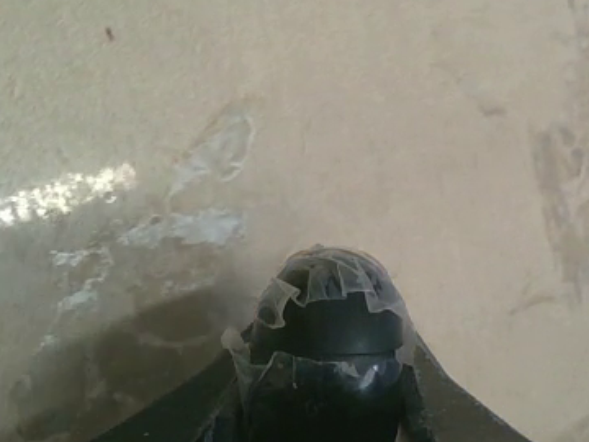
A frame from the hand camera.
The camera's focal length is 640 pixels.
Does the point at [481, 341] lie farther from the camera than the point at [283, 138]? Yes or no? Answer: yes
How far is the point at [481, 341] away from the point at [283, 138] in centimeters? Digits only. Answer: 10.6
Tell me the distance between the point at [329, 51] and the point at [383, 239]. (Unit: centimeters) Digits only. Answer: 6.0
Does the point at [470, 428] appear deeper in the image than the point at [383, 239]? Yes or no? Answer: no
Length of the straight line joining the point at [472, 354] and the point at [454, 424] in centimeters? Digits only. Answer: 14.3
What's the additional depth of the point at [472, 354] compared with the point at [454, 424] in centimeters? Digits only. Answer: 13.6
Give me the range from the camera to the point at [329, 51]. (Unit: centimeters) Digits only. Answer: 19.7
